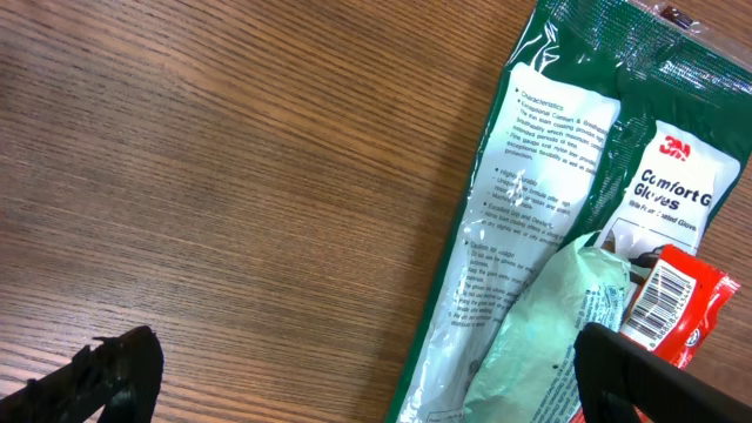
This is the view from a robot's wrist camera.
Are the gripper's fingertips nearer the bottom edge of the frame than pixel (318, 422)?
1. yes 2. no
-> 2
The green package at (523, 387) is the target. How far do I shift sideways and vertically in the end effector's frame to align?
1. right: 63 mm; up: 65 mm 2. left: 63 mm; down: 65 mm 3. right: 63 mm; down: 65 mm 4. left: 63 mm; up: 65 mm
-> 3
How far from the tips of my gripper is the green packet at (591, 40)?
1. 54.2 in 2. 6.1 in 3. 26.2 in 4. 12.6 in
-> 2
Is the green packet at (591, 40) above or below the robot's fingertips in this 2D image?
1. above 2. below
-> 1
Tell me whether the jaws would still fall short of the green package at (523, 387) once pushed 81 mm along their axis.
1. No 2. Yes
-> 1
